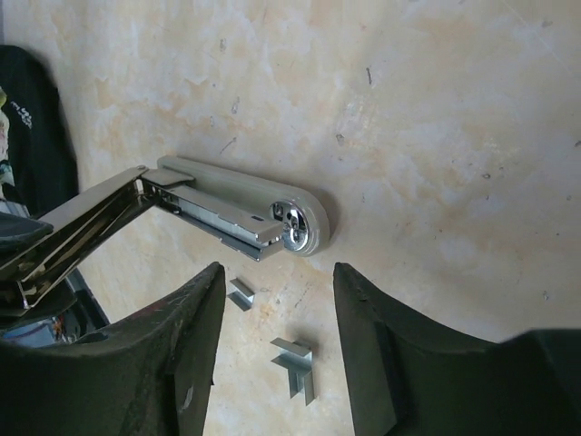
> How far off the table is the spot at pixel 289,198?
approximately 1.9 cm
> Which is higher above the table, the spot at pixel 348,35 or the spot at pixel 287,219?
the spot at pixel 287,219
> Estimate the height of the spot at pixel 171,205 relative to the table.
approximately 3.4 cm
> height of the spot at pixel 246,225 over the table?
approximately 3.9 cm
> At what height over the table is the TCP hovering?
approximately 4.6 cm
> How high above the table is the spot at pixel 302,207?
approximately 1.9 cm
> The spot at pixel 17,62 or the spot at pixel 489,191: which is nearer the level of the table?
the spot at pixel 489,191
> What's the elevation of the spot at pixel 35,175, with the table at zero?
approximately 2.2 cm
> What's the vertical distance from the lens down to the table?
approximately 15.1 cm
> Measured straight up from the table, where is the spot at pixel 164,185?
approximately 3.5 cm
